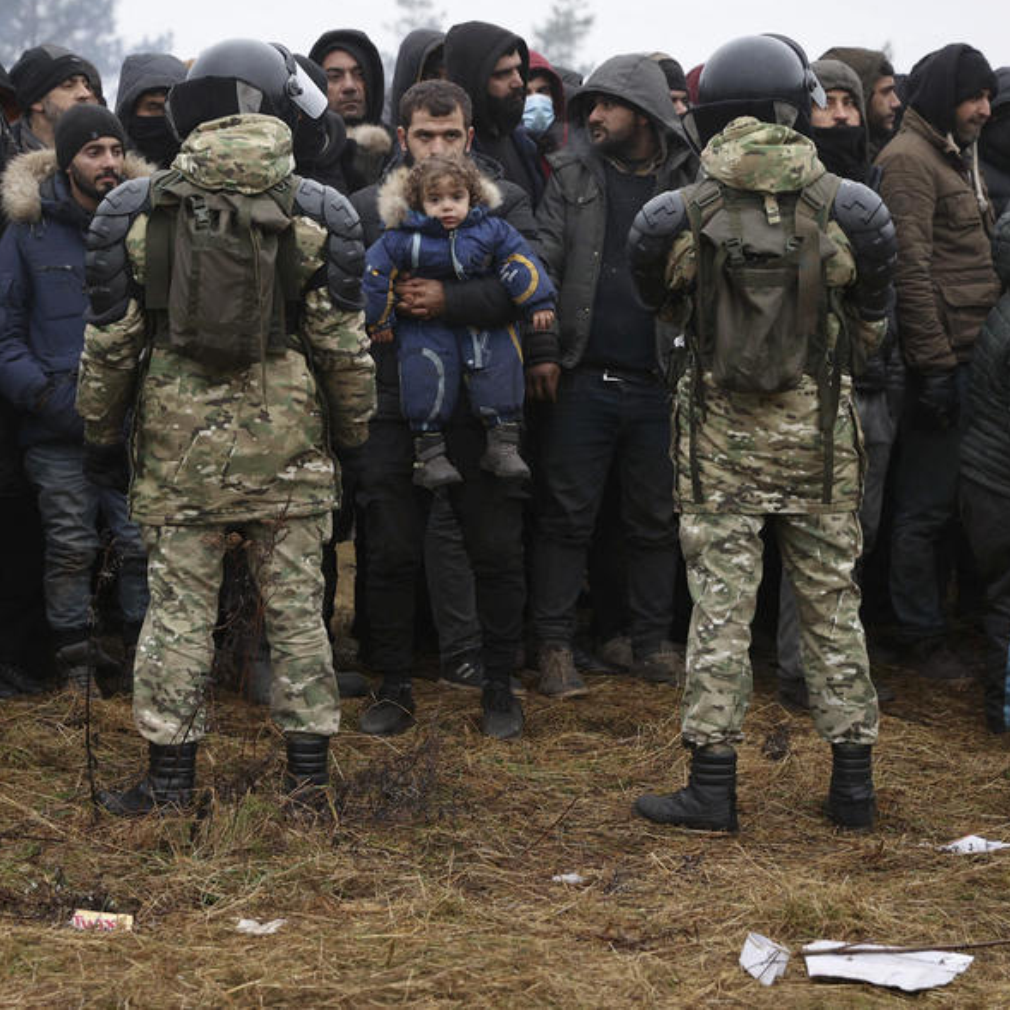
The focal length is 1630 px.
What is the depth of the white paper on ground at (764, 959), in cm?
427.3
